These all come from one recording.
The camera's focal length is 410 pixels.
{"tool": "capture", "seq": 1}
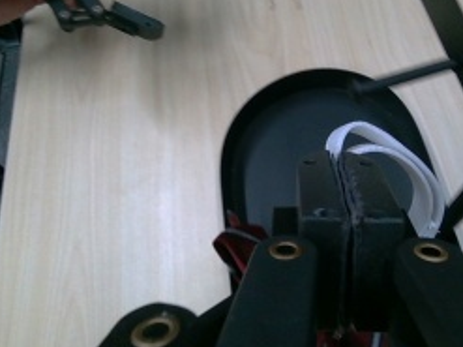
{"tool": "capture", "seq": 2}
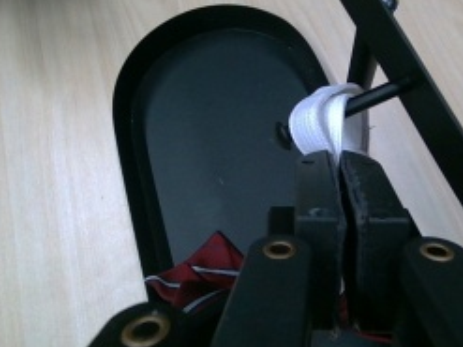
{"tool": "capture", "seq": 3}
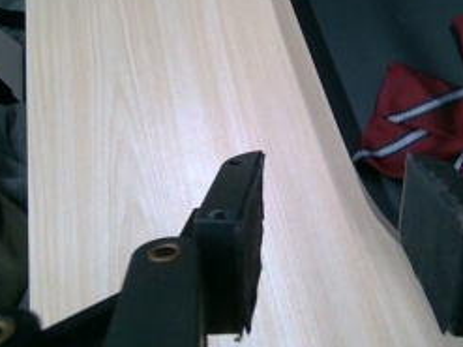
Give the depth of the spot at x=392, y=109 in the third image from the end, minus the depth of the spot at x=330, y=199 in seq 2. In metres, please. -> 0.235m
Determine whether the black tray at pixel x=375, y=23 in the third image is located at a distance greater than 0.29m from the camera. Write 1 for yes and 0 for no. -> 0
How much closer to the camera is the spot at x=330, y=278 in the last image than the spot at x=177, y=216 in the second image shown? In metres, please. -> 0.101m
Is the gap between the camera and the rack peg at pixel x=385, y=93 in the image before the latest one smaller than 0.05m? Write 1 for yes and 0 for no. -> 0
